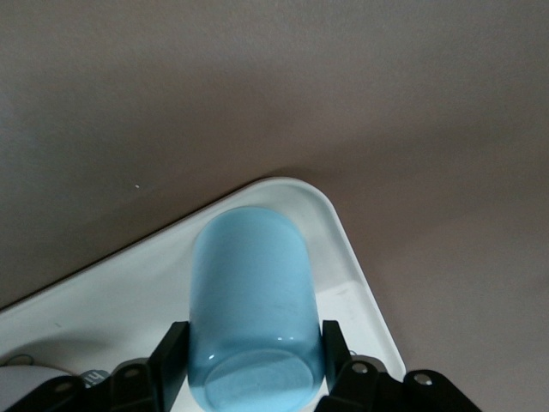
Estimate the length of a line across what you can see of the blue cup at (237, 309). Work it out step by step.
Actual span ≈ 5.8 cm
Edge pixels: (190, 309), (316, 309)
Span in pixels = 316 − 190 = 126 px
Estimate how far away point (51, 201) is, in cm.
17.4
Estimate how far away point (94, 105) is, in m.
0.157
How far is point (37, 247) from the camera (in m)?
0.184
